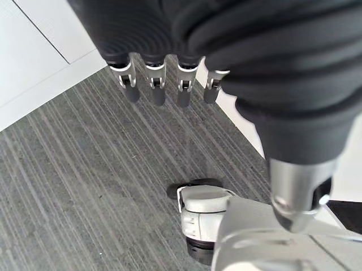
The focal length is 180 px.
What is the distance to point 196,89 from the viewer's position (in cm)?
70.8

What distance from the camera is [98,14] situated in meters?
0.064

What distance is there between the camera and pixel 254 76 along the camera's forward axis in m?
0.054

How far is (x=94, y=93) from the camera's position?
0.715 meters

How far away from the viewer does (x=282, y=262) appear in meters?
0.097

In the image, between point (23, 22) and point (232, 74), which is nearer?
point (232, 74)

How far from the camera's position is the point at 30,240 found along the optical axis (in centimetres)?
60.6

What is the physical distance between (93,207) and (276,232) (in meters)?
0.658

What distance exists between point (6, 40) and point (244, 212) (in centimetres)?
72.0

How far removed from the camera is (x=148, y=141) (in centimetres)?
66.7

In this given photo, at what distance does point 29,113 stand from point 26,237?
467 mm

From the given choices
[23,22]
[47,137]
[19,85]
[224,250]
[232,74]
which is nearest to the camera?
[232,74]

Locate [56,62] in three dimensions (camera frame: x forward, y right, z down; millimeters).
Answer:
(608, -448, -287)

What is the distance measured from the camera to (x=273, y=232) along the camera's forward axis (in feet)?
0.388

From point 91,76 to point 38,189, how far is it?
479mm

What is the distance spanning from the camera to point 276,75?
0.164 ft

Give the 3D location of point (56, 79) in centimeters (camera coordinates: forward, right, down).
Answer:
(65.7, -48.5, -24.9)

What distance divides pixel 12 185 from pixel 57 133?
0.808ft

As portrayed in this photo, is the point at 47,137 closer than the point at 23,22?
No

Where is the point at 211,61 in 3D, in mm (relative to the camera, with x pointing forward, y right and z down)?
(65, 9, -31)

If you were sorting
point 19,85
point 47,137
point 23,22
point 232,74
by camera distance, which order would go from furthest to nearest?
point 47,137 → point 19,85 → point 23,22 → point 232,74

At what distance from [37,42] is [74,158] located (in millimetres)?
384

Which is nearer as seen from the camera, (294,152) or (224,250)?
(294,152)
